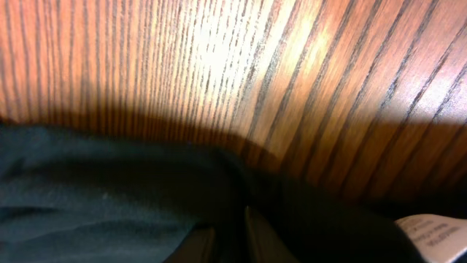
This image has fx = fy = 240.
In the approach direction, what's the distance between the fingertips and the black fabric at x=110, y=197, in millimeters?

About 20 mm, forward only.

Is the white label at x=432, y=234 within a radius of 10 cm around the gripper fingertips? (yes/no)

yes

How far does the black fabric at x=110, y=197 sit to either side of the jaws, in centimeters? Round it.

Estimate: 6 cm to the left.

